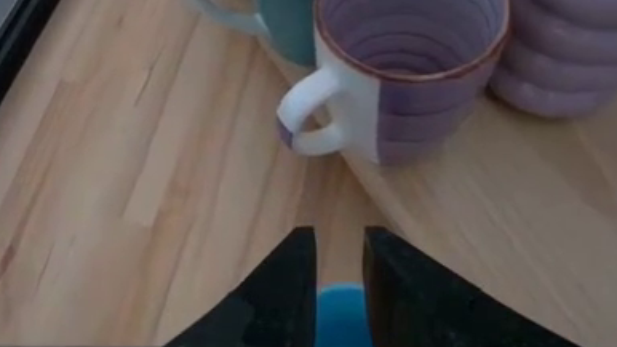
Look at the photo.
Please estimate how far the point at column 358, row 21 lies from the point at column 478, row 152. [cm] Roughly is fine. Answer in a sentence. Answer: I get 11 cm.
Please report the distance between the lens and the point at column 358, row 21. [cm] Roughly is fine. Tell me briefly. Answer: Somewhere near 26 cm.
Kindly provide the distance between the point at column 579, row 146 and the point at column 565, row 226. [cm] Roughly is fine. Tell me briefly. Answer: Straight line: 5 cm.
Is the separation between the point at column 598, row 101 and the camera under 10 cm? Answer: no
